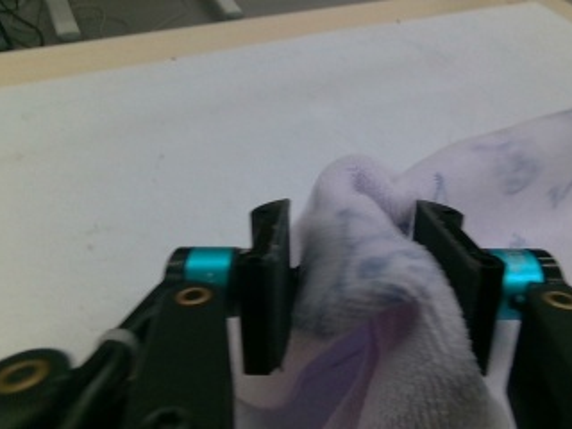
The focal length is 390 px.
point (392, 129) distance from viewpoint: 9.8 inches
estimated depth of point (490, 308): 2.8 inches
point (369, 36) behind point (27, 126) (depth): 3.7 inches
depth to point (335, 115): 9.9 inches
true distance point (335, 115) to point (369, 36): 4.5 inches
